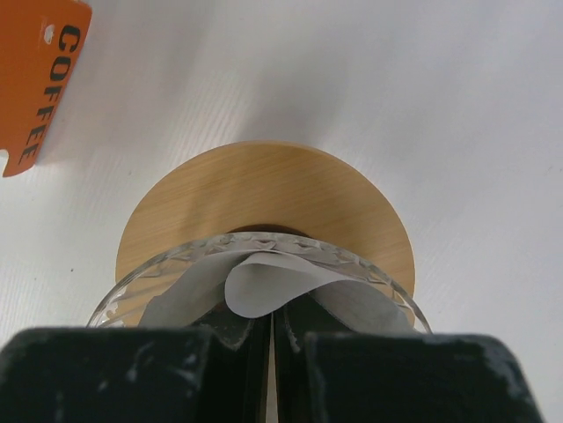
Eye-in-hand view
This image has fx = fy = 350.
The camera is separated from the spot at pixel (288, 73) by 245 mm.
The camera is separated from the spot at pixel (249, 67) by 243 mm.
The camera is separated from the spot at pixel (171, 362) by 31 mm.
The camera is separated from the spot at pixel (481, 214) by 282 mm.
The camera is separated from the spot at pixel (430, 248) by 292 mm.
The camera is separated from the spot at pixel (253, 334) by 68 mm.
